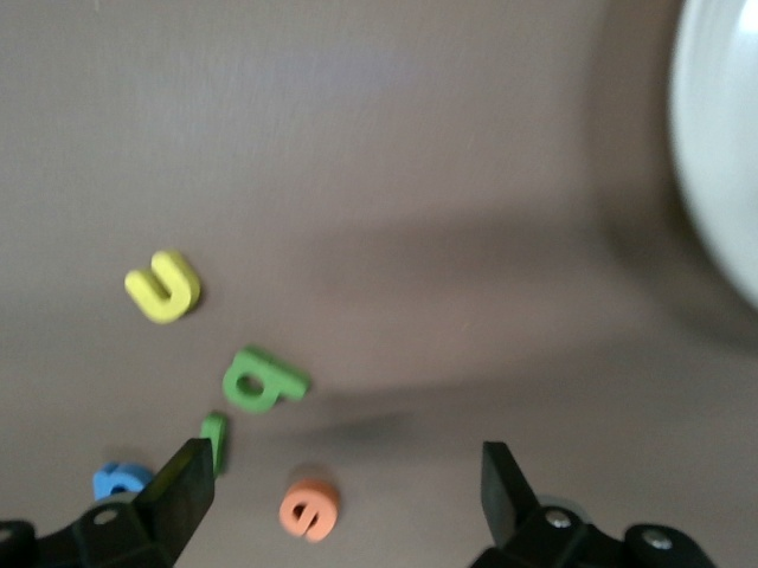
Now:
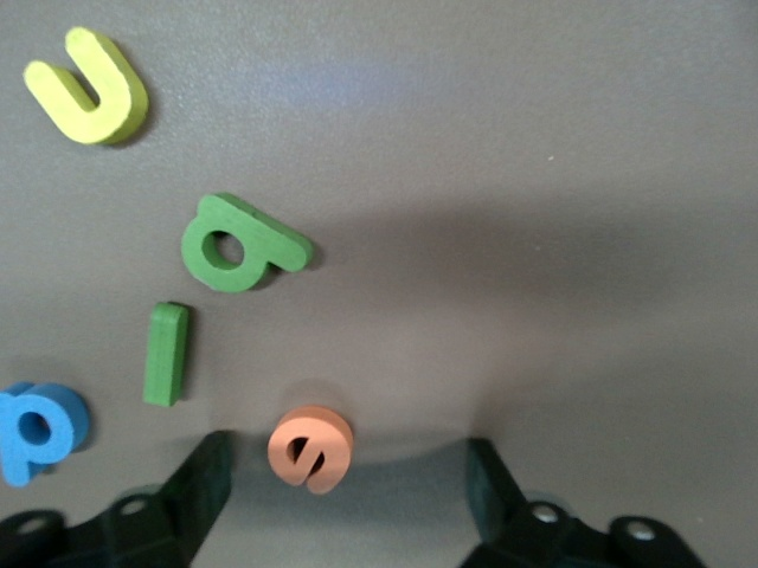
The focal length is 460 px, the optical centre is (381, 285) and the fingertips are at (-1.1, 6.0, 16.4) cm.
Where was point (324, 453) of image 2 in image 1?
[318, 513]
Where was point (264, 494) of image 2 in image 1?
[276, 542]
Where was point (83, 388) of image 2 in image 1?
[151, 467]
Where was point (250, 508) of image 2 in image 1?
[267, 553]
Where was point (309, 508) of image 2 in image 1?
[308, 552]
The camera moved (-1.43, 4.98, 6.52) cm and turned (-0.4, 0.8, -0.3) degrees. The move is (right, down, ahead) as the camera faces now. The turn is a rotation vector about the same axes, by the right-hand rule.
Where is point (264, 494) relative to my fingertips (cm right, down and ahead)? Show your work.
Same point in image 1: (276, 542)
Lens distortion: small
Without the rotation = (276, 542) rotated by (0.4, -0.8, 0.3) degrees = (268, 538)
Disparity in y = 538 − 494 = 44 px
Pixels from centre = 538 − 285 = 253 px
Depth = (focal length × move down − pixels from centre × move ahead) ÷ disparity = (460 × 4.98 − 253 × 6.52) ÷ 44 = (2290.8 − 1649.56) ÷ 44 = 641.24 ÷ 44 = 14.6 cm
Right of the camera = (x − centre x) × depth ÷ focal length = (264 − 381) × 14.6 ÷ 460 = -3.7 cm
Down from the camera = (y − centre y) × depth ÷ focal length = (494 − 285) × 14.6 ÷ 460 = 6.6 cm
From the fingertips = (right, down, depth) − fingertips = (-3.7, 6.6, 14.6) − (-1.1, 6.0, 16.4) = (-2.6, 0.6, -1.8) cm
Between the fingers? maybe
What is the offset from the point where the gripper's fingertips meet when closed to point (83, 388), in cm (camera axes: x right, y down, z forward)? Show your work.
Same point in image 1: (151, 467)
Lens distortion: small
Without the rotation = (151, 467) rotated by (0.4, -0.8, 0.3) degrees = (143, 463)
Disparity in y = 463 − 388 = 75 px
Pixels from centre = 463 − 285 = 178 px
Depth = (focal length × move down − pixels from centre × move ahead) ÷ disparity = (460 × 4.98 − 178 × 6.52) ÷ 75 = (2290.8 − 1160.56) ÷ 75 = 1130.24 ÷ 75 = 15.1 cm
Right of the camera = (x − centre x) × depth ÷ focal length = (83 − 381) × 15.1 ÷ 460 = -9.8 cm
Down from the camera = (y − centre y) × depth ÷ focal length = (388 − 285) × 15.1 ÷ 460 = 3.4 cm
From the fingertips = (right, down, depth) − fingertips = (-9.8, 3.4, 15.1) − (-1.1, 6.0, 16.4) = (-8.7, -2.6, -1.3) cm
Between the fingers? no
